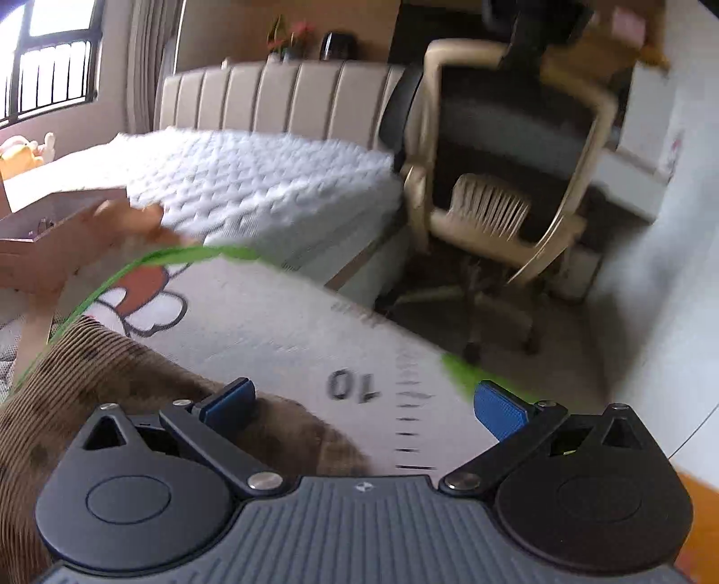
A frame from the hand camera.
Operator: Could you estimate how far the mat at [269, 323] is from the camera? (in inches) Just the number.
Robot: 8.9
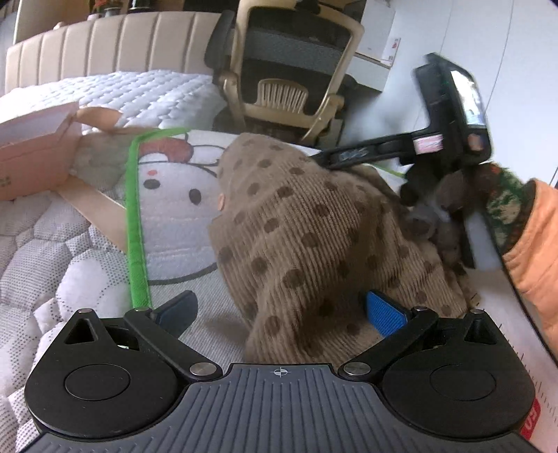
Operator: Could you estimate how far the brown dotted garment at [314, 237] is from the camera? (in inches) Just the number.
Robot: 5.2
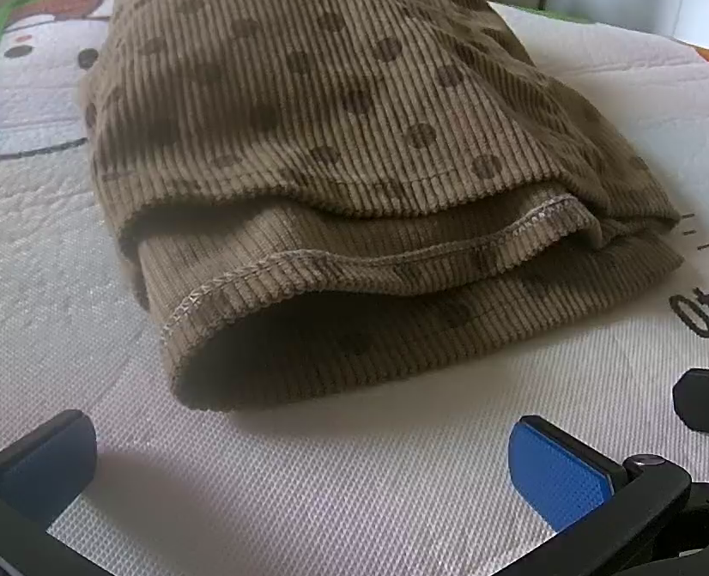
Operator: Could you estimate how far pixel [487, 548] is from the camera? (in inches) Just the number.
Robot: 5.4
